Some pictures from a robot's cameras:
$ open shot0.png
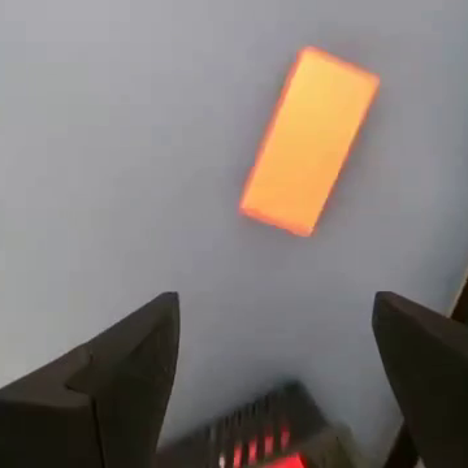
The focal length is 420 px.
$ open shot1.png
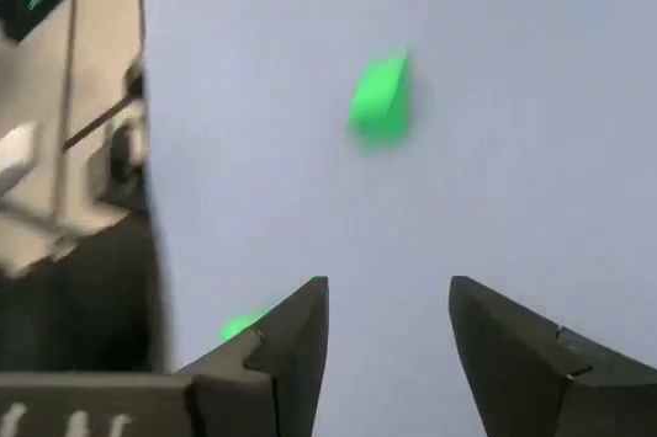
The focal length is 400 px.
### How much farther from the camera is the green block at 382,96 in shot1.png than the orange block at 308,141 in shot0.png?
9.4 centimeters

